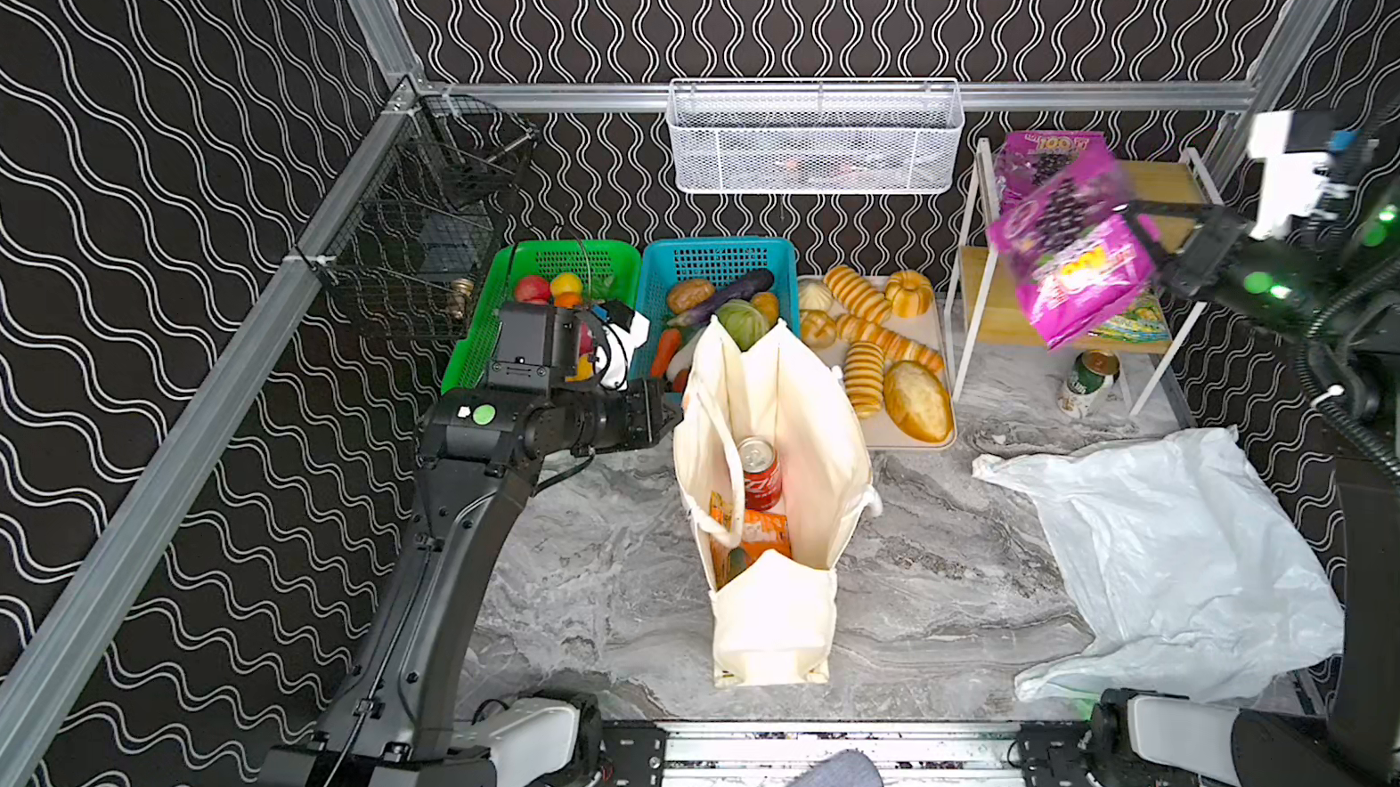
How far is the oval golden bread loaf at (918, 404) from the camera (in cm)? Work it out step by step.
Physical size ≈ 14.1 cm
Edges: (898, 364), (939, 444)
Size in the image = √((939 − 898)² + (444 − 364)²) = 90 px
Focal length ≈ 660 px
Depth = focal length × physical size / size in the image = 660 × 14.1 / 90 = 103.4 cm
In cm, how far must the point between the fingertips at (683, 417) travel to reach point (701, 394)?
3.7
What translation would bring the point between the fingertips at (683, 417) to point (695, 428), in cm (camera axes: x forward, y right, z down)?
3.5, 0.9, 1.6
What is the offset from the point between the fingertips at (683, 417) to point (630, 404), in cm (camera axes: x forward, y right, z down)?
-9.5, -3.4, -1.9
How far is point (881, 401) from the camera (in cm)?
105.2
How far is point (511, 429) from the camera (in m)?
0.47
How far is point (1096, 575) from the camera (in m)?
0.90
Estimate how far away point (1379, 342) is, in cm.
40.6
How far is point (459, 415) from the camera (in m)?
0.47
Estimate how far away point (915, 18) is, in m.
0.90
